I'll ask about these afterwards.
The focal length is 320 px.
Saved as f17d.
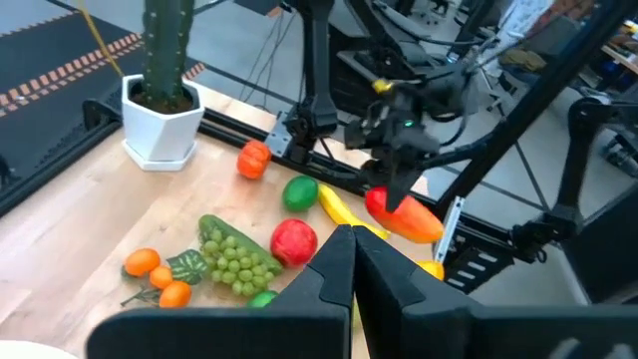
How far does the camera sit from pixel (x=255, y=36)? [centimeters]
323
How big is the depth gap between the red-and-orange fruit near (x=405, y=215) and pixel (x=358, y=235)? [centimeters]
36
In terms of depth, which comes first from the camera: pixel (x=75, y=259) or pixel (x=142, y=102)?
pixel (x=75, y=259)
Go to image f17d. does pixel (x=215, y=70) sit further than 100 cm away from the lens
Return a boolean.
True
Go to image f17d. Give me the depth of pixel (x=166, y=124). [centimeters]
53
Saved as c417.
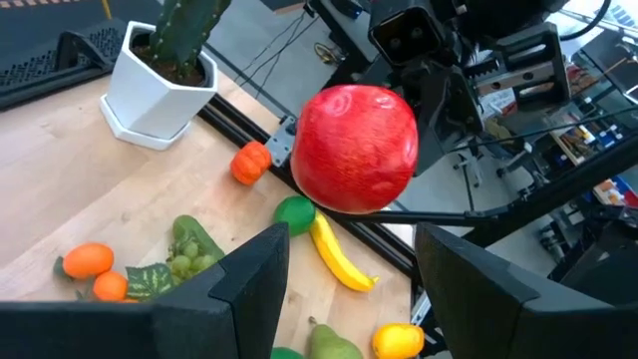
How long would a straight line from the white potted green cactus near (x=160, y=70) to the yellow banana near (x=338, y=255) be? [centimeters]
41
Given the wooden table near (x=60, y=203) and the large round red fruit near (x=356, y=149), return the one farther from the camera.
wooden table
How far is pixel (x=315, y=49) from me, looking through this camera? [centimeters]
360
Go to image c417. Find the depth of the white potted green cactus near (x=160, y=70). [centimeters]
44
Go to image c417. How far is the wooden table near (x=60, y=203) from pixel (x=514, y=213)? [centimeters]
70
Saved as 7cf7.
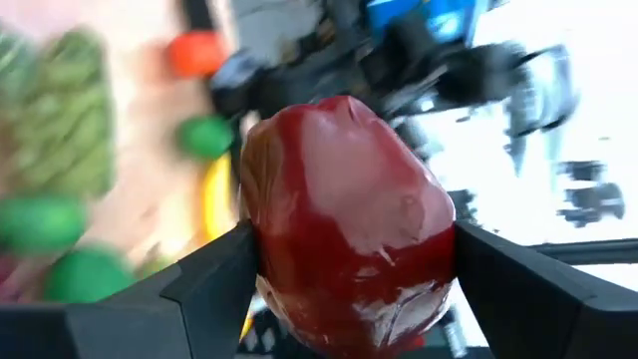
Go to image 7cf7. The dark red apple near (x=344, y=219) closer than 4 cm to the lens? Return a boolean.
False
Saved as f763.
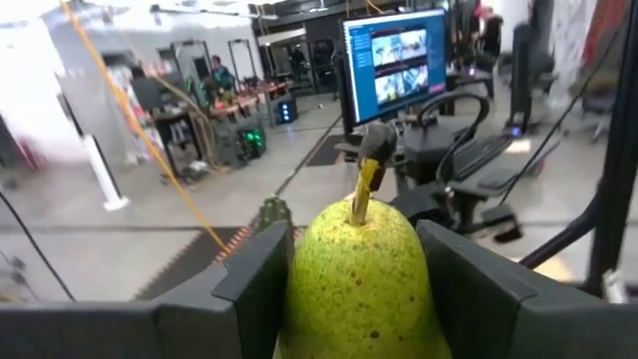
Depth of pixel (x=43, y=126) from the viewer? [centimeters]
462
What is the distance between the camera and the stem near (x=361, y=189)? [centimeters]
8
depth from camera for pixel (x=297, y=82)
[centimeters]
592
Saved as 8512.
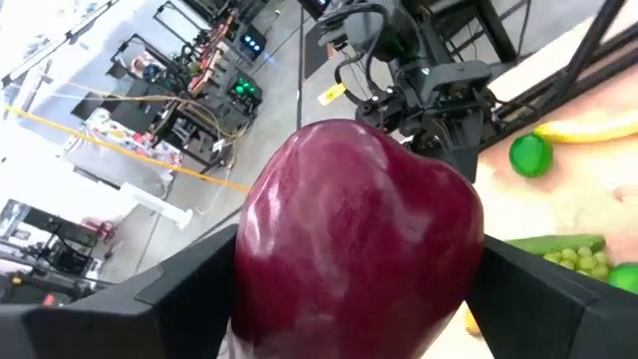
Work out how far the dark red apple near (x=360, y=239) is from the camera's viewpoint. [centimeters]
7
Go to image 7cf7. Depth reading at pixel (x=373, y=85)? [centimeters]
34
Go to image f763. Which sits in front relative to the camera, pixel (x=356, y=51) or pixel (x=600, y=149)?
pixel (x=356, y=51)
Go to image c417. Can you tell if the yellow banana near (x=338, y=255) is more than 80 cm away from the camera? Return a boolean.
False
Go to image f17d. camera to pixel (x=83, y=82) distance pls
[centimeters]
188
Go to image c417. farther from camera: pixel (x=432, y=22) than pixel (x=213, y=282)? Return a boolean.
True
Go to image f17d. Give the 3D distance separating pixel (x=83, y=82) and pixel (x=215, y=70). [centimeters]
95
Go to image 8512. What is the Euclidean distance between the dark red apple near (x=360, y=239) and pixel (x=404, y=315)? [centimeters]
2
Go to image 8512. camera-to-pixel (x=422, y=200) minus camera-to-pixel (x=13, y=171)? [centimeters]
-420
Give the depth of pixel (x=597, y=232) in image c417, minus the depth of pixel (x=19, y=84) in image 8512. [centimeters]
-346
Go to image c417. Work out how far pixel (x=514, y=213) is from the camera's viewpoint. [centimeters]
58
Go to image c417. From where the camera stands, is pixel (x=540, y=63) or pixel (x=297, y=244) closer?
pixel (x=540, y=63)
